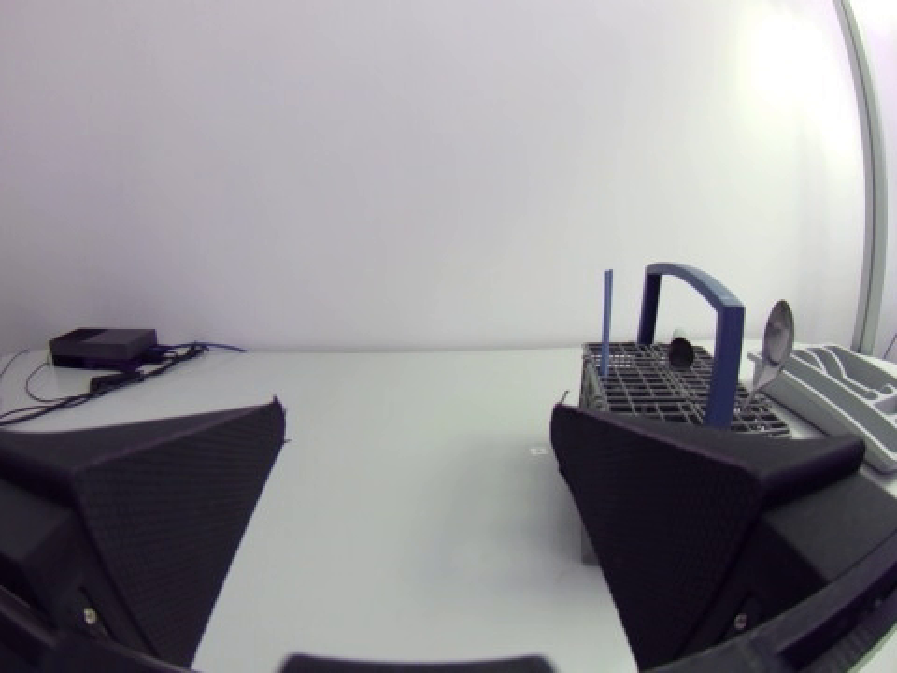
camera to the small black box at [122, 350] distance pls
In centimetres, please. 65
